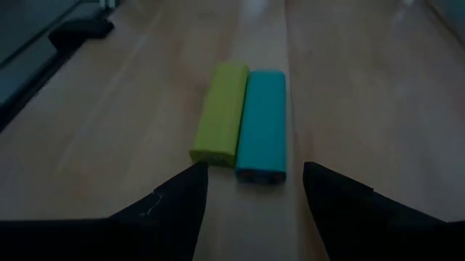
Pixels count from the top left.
[request] Any idea how wide the lime yellow-green block near column 213, row 149 is?
[reply] About 0.023 m.
